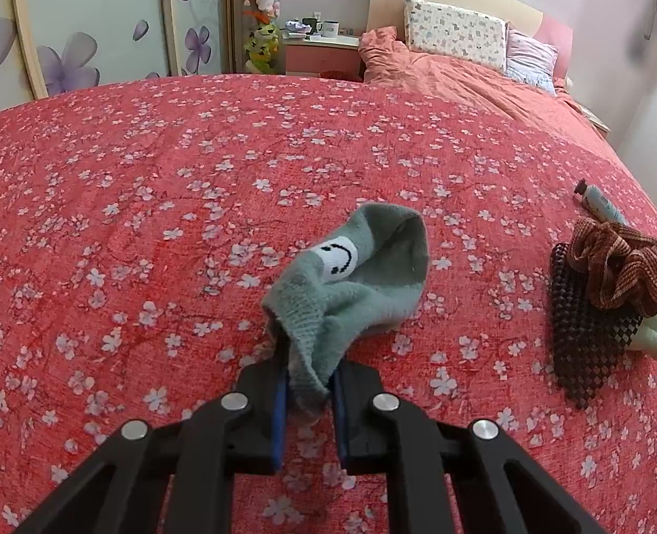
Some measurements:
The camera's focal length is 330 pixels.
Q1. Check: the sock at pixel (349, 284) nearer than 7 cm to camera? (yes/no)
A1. no

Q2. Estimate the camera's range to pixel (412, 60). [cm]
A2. approx. 124.8 cm

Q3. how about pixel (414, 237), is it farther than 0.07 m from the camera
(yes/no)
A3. yes

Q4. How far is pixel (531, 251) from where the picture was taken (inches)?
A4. approx. 7.1 in

